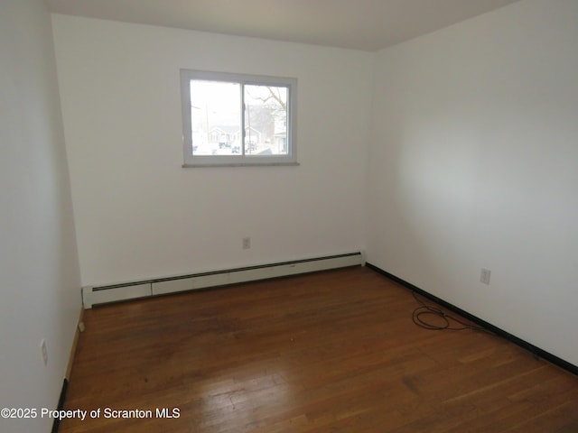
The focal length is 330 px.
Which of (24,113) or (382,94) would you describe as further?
(382,94)

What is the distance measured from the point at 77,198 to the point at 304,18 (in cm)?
239

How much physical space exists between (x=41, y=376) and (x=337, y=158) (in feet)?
10.2

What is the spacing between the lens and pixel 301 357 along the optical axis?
2285mm

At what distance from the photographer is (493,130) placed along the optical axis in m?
2.50

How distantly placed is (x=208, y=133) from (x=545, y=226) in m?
2.81

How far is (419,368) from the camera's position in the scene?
2.18 m

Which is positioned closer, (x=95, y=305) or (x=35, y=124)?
(x=35, y=124)

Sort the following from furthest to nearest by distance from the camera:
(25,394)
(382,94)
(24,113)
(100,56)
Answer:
(382,94) > (100,56) > (24,113) > (25,394)

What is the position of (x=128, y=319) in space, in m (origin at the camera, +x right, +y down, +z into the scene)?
(-1.33, 0.86, 2.77)

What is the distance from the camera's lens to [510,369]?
7.15 ft

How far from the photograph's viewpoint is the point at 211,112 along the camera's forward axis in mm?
3184

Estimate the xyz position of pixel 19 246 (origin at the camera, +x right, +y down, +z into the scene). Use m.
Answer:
(-1.13, 0.13, 1.40)

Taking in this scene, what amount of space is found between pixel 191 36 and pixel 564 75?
2.80m

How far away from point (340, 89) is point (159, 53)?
183 cm

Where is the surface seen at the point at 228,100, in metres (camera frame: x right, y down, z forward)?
(-0.58, -1.12, 3.23)

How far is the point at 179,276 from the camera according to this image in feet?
10.7

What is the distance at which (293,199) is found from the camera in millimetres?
3627

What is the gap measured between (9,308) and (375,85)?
11.9 ft

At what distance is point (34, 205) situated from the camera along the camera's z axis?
1689mm

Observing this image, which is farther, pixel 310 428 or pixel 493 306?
pixel 493 306

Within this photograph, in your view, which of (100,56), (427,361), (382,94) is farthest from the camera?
(382,94)

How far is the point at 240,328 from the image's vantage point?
265 centimetres
